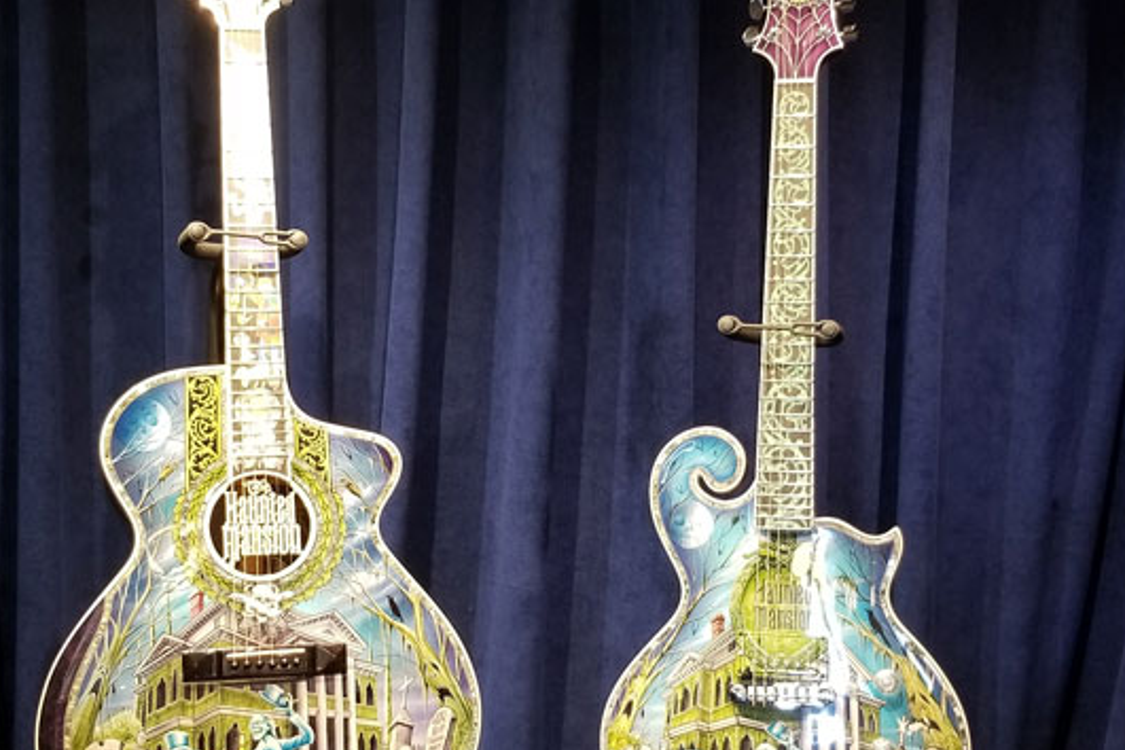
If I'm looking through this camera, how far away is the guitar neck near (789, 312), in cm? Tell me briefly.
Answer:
The depth of the guitar neck near (789, 312) is 212.2 cm.
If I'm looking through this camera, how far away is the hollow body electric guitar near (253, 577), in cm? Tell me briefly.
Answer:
The depth of the hollow body electric guitar near (253, 577) is 207.7 cm.
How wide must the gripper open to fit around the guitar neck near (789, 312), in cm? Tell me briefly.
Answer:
The guitar neck near (789, 312) is approximately 4.8 cm in width.
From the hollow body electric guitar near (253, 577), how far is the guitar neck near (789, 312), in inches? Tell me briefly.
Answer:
The hollow body electric guitar near (253, 577) and the guitar neck near (789, 312) are 23.6 in apart.
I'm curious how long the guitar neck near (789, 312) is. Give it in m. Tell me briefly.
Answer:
The physical length of the guitar neck near (789, 312) comes to roughly 0.457 m.
